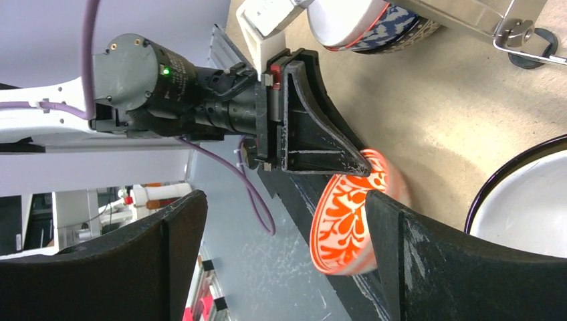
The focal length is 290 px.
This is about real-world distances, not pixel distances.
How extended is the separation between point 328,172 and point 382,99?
0.305 ft

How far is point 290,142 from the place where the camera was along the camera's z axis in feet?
0.84

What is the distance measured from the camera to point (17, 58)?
522mm

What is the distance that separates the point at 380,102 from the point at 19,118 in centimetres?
38.7

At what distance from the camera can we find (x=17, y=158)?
0.76 m

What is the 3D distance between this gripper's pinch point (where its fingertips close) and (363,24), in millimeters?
113

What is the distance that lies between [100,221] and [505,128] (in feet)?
4.01

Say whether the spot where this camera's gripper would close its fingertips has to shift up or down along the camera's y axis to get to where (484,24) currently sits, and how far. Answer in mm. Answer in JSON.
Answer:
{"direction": "up", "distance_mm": 80}

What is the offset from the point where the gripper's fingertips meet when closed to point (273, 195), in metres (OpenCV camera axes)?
(-0.023, 0.034, 0.325)

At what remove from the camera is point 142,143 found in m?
0.73

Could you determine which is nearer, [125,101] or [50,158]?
[125,101]

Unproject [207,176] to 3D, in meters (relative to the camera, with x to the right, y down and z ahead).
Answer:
(-0.218, 0.031, 0.777)

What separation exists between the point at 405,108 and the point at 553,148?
5.85 inches

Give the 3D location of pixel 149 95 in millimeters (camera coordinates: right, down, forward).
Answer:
(-101, -51, 208)

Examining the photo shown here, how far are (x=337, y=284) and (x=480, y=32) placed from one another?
30.1 cm

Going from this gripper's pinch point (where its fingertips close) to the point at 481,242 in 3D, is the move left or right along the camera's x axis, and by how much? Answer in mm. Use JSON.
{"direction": "right", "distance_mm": 57}

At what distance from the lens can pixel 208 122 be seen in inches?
10.93

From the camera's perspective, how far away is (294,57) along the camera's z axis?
24.2cm

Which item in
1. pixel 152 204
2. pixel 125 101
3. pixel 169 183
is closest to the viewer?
pixel 125 101

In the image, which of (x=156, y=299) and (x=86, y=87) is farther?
(x=86, y=87)

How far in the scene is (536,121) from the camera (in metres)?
0.19

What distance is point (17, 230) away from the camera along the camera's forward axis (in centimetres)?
96.6

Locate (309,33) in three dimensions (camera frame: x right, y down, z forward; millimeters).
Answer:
(27, -172, 378)

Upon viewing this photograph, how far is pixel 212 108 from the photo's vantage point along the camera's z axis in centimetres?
26.2

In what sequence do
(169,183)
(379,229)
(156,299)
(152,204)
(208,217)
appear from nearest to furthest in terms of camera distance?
(156,299), (379,229), (208,217), (152,204), (169,183)

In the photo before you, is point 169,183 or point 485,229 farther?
point 169,183

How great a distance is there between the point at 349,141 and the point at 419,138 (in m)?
0.07
